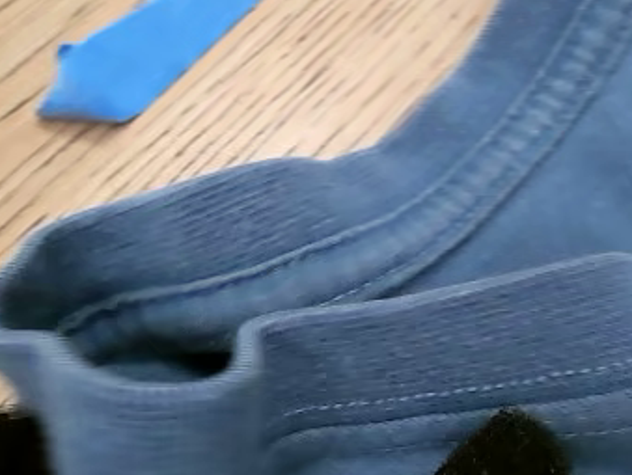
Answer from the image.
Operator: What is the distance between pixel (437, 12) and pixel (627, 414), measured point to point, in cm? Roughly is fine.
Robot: About 7 cm apart.
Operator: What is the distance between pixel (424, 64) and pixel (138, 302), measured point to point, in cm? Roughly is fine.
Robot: About 6 cm apart.
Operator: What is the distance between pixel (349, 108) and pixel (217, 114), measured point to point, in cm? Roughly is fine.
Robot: About 2 cm apart.
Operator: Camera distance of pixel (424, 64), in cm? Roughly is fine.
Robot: Estimated at 11 cm.
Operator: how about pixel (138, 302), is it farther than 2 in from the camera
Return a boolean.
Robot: true
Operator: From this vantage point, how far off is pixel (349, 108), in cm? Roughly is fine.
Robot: Pixel (349, 108) sits about 11 cm away.
